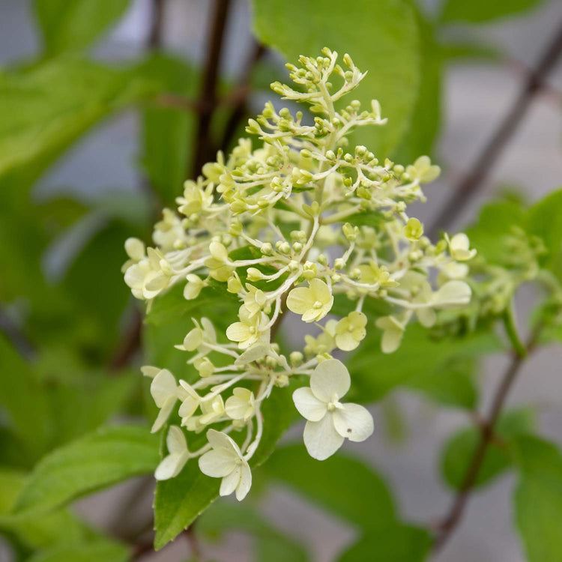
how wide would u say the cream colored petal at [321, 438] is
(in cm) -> 1.2 cm
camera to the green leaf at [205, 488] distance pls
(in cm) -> 35.0 cm
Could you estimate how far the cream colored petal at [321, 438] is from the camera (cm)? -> 33.4 cm
